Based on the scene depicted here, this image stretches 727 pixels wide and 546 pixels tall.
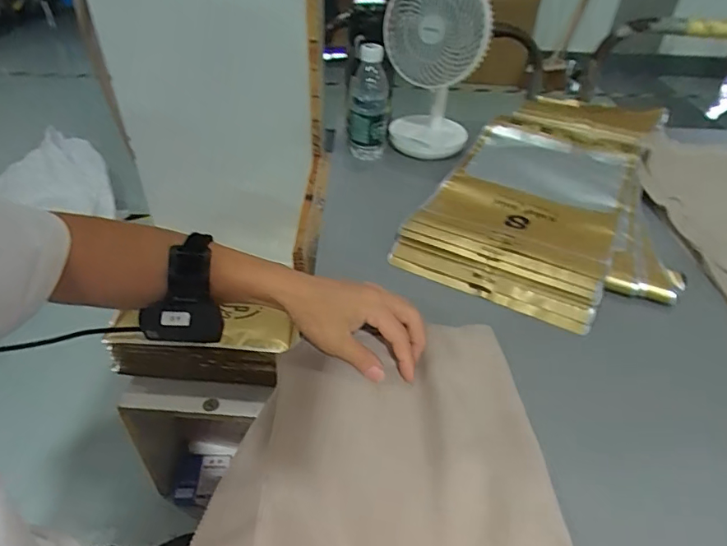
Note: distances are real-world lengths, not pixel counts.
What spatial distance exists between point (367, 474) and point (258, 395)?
556mm

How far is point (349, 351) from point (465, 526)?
0.581 ft

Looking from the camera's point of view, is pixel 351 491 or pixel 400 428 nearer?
pixel 351 491

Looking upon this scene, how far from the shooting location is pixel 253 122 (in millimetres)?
928

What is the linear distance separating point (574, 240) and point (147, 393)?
2.498 feet

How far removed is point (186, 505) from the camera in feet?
3.426

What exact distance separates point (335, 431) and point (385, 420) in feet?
0.151

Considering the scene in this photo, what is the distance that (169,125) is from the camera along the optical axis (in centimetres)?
102.6

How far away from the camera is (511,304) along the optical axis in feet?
1.857

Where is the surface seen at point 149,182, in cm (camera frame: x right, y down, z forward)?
(-49.9, -21.0, 112.8)

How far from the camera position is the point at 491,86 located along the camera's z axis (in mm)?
2718

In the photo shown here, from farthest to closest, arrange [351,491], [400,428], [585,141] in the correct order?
[585,141], [400,428], [351,491]

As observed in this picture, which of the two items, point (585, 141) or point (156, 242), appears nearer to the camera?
point (156, 242)

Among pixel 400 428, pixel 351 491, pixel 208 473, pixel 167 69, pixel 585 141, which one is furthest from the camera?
pixel 208 473

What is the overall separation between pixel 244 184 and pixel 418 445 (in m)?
0.734

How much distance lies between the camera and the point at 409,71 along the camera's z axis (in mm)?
740

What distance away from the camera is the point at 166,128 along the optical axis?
40.65 inches

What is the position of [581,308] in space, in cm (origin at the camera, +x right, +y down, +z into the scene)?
(24.0, 4.0, 53.5)

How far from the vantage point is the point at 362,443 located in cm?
41.8

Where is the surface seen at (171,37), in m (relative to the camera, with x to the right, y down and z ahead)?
(-0.355, -0.435, 0.895)

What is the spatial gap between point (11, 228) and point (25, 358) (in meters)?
0.914

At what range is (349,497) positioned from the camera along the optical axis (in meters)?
0.380

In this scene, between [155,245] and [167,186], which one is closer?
[155,245]
